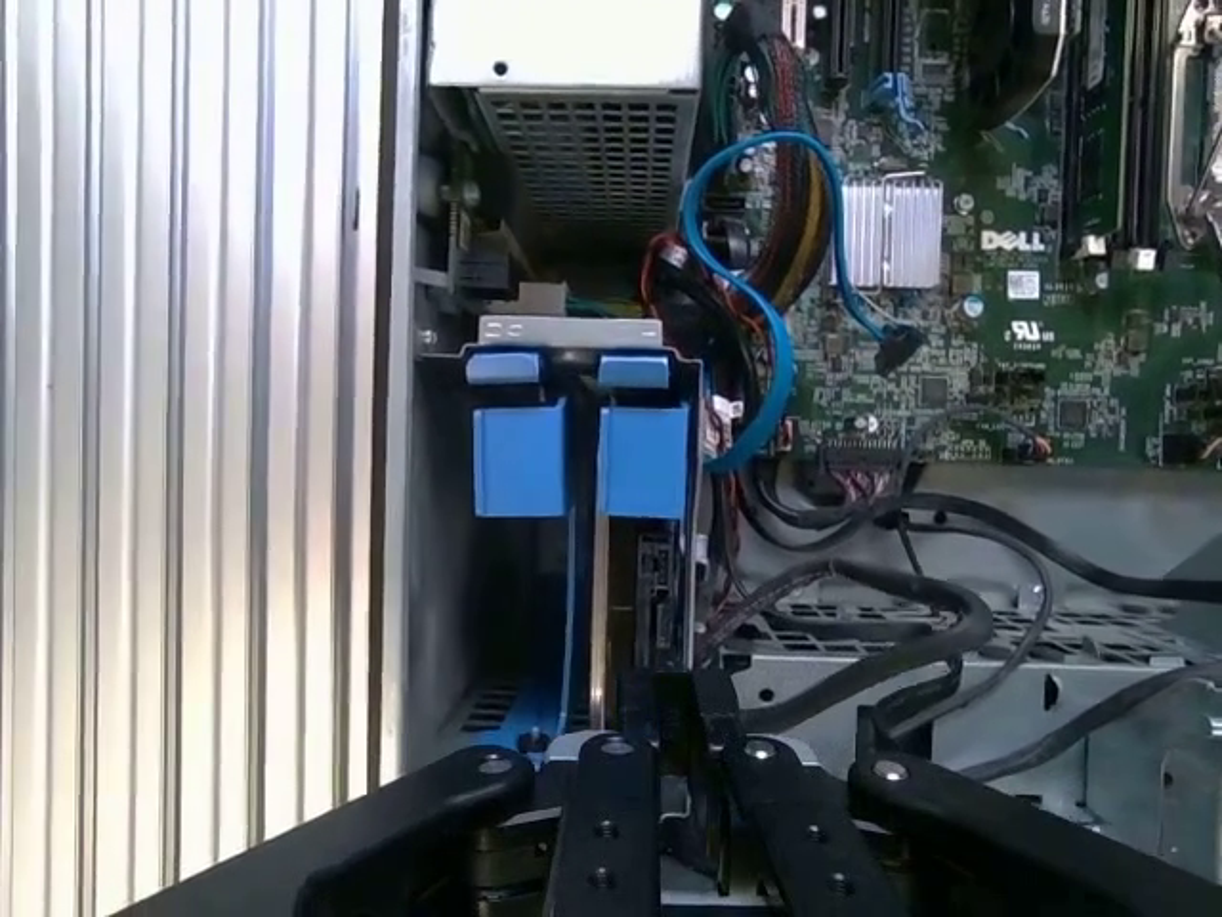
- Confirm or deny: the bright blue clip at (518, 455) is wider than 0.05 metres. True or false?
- false
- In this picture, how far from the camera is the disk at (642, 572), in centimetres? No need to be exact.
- The camera is 19 centimetres from the disk at (642, 572).
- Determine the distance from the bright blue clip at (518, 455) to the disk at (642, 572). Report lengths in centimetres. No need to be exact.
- Just about 4 centimetres.
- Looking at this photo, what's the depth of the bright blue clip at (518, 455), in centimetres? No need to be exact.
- About 18 centimetres.
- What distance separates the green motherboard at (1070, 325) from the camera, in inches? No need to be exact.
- 12 inches, roughly.
